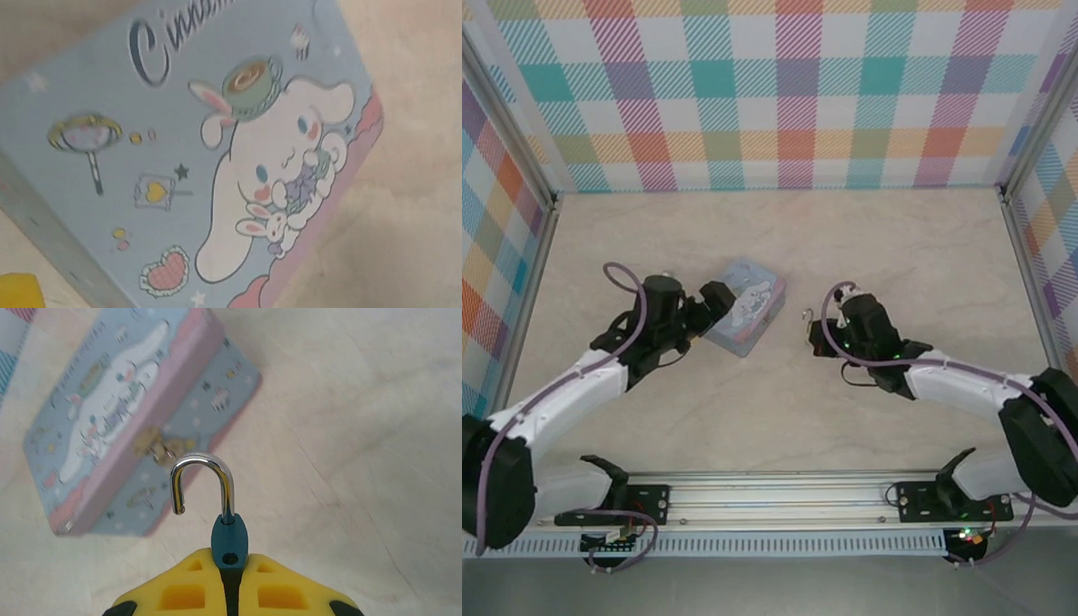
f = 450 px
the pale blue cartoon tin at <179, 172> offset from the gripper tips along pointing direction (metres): 0.068
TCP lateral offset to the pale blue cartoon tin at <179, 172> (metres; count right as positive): -0.030
